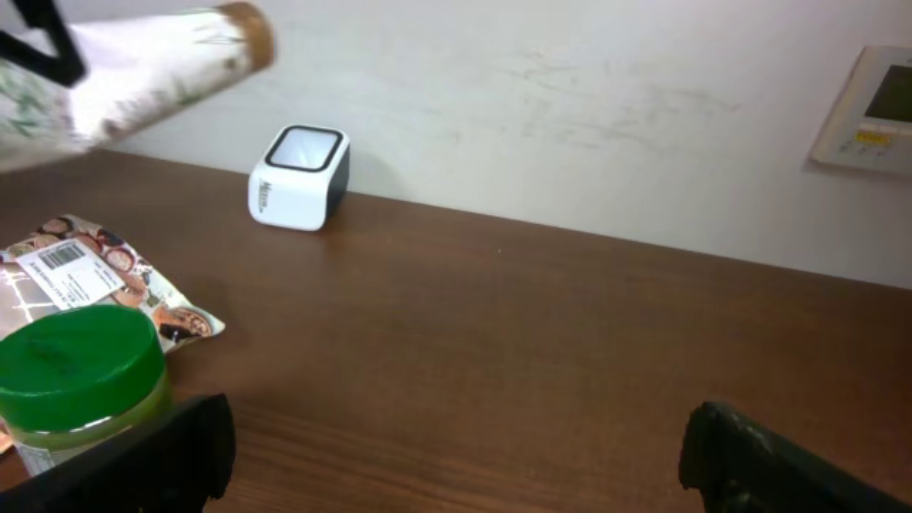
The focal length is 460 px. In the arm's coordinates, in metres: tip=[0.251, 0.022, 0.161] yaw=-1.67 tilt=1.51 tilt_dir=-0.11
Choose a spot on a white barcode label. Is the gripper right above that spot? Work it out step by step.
White barcode label: at (71, 272)
Spot straight below the gripper: below the picture
Gap right in the picture ≈ -0.269 m
Gap up in the picture ≈ 0.221 m
Picture right, in the arm's axes = (cos(yaw), sin(yaw)) = (cos(-1.67), sin(-1.67)) = (-0.099, -0.995)
Picture up, in the arm's axes = (-sin(yaw), cos(yaw)) = (0.995, -0.099)
Move = gap right × picture right + gap up × picture up = -0.269 × (-0.099, -0.995) + 0.221 × (0.995, -0.099) = (0.247, 0.246) m
Target = tip + move = (0.251, 0.022) + (0.247, 0.246) = (0.498, 0.268) m
Length of the move = √(0.247² + 0.246²) = 0.349 m
Lined up (within 0.02 m)? 0.349 ≥ 0.02, so no
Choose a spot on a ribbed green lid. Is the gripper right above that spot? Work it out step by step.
Ribbed green lid: at (83, 358)
Spot straight below the gripper: below the picture
Gap right in the picture ≈ -0.167 m
Gap up in the picture ≈ 0.100 m
Picture right, in the arm's axes = (cos(yaw), sin(yaw)) = (cos(-1.67), sin(-1.67)) = (-0.099, -0.995)
Picture up, in the arm's axes = (-sin(yaw), cos(yaw)) = (0.995, -0.099)
Move = gap right × picture right + gap up × picture up = -0.167 × (-0.099, -0.995) + 0.100 × (0.995, -0.099) = (0.116, 0.156) m
Target = tip + move = (0.251, 0.022) + (0.116, 0.156) = (0.367, 0.178) m
Length of the move = √(0.116² + 0.156²) = 0.194 m
Lined up (within 0.02 m)? 0.194 ≥ 0.02, so no
